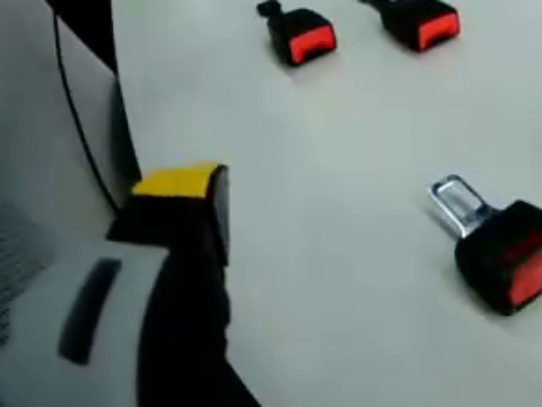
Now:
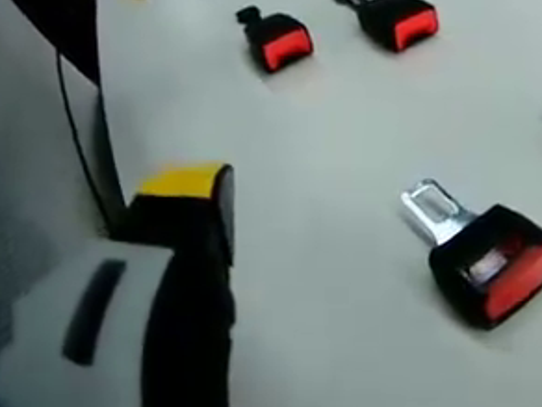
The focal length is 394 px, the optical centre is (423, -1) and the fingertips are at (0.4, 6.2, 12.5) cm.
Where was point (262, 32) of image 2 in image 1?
[287, 26]
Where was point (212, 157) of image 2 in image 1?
[213, 155]
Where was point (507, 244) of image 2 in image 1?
[528, 237]
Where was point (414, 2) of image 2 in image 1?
[437, 5]
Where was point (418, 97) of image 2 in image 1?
[439, 97]
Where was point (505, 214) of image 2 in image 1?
[526, 209]
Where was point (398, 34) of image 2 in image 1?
[421, 35]
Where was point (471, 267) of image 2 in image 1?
[494, 258]
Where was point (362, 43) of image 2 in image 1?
[385, 42]
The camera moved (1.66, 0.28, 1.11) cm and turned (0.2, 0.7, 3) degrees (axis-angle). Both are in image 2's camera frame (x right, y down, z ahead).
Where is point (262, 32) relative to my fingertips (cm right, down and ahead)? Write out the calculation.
In image 1: (287, 26)
Lens distortion: too large to triangulate
Estimated depth ≈ 32.8 cm
Right of the camera ≈ -14.3 cm
Down from the camera ≈ 3.0 cm
From the fingertips = (right, down, depth) - fingertips = (-14.3, 3.0, 32.8) - (0.4, 6.2, 12.5) = (-14.7, -3.2, 20.3) cm
Between the fingers? no
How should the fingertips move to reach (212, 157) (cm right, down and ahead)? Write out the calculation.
In image 1: (213, 155)
Lens distortion: too large to triangulate
Estimated depth ≈ 23.2 cm
Right of the camera ≈ -14.9 cm
Down from the camera ≈ 11.1 cm
From the fingertips = (right, down, depth) - fingertips = (-14.9, 11.1, 23.2) - (0.4, 6.2, 12.5) = (-15.3, 4.9, 10.7) cm
Between the fingers? no
